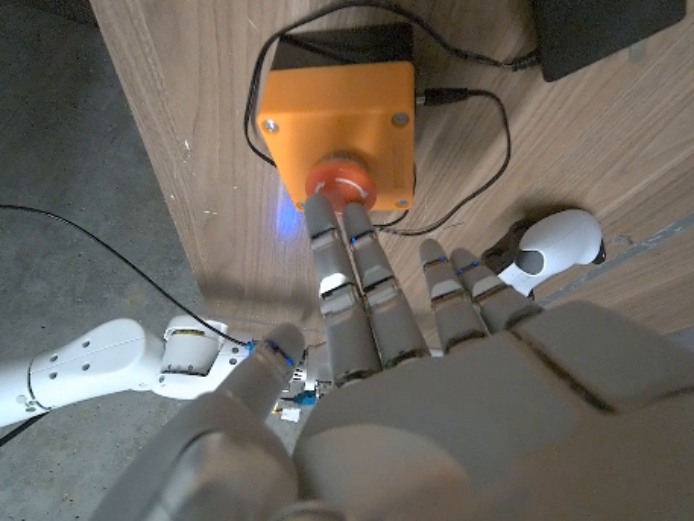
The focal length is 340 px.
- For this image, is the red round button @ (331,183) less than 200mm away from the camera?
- yes
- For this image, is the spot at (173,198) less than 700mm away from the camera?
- yes
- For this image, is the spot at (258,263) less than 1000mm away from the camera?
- yes
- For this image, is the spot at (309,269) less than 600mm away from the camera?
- yes
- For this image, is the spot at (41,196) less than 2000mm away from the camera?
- yes
